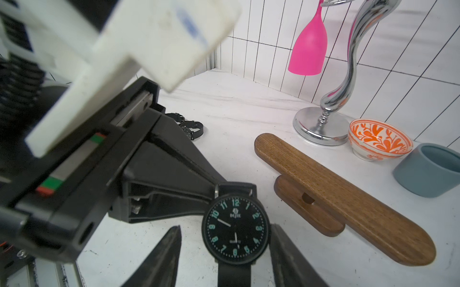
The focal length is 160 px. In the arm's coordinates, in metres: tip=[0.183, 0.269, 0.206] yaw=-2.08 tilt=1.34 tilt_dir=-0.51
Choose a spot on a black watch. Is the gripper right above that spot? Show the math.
Black watch: pixel (235, 226)
Spot straight below the gripper: (224, 235)
Gap right in the picture: about 0.006 m
Gap up in the picture: about 0.000 m
Picture right, in the arm's axes = (cos(yaw), sin(yaw)) = (cos(-2.08), sin(-2.08)) = (-0.487, -0.873)
Picture up, in the arm's axes = (-sin(yaw), cos(yaw)) = (0.873, -0.487)
Move = gap right * picture right + gap up * picture up = 0.006 * (-0.487, -0.873) + 0.000 * (0.873, -0.487) = (-0.003, -0.005) m
Goal = tip + move = (0.183, 0.269) + (-0.003, -0.005) = (0.180, 0.264) m
Length of the move = sqrt((-0.003)^2 + (-0.005)^2) = 0.006 m
Lined up (within 0.02 m)? 0.006 < 0.02, so yes
